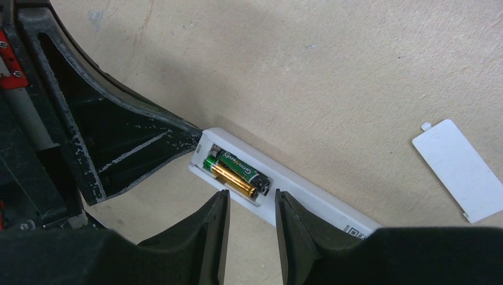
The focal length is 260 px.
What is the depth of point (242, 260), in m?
0.213
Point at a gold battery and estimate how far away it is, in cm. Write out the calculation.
Location: (224, 173)
Opposite edges: (206, 159), (254, 197)
Span in the image = √((254 - 206)² + (197 - 159)²) = 61 px
True span ≈ 4.3 cm
Distance = focal length · true span / span in the image = 260 · 4.3 / 61 = 18.3 cm
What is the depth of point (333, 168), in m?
0.177
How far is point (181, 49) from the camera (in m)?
0.200
